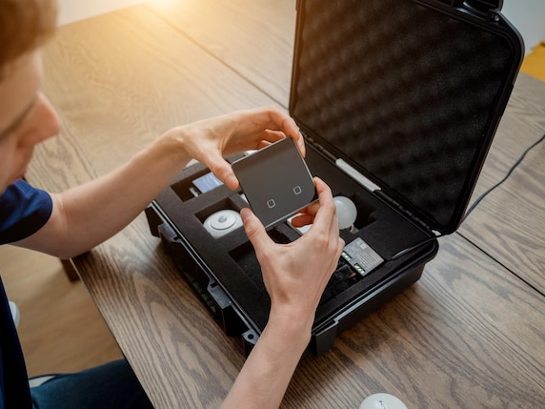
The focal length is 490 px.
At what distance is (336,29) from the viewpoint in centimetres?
84

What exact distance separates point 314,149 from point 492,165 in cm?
38

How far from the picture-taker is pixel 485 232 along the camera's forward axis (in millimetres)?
899

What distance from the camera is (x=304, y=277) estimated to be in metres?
0.63

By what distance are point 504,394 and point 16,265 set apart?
4.89 feet

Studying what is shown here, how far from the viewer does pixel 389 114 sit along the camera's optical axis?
32.3 inches

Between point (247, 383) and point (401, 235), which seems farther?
point (401, 235)

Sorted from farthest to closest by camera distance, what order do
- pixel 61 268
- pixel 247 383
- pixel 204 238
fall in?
pixel 61 268 → pixel 204 238 → pixel 247 383

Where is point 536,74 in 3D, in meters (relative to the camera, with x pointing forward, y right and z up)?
(1.36, 0.73, 0.36)

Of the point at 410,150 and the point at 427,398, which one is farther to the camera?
the point at 410,150

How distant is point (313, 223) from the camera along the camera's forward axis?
67cm

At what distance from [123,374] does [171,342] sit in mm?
221

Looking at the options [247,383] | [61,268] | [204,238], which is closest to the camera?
[247,383]

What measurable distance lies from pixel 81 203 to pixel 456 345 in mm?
648

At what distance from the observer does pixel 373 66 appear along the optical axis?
81 cm

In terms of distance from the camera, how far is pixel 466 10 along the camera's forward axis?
0.65 m

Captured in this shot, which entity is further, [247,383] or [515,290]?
[515,290]

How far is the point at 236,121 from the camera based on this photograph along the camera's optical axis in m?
0.82

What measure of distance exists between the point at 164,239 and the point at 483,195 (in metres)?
0.62

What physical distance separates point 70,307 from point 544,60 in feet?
5.25

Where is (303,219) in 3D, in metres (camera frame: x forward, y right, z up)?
(0.78, 0.05, -0.02)

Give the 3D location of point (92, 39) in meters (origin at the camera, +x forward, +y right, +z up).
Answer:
(1.44, -0.54, 0.49)

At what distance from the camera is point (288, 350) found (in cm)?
62
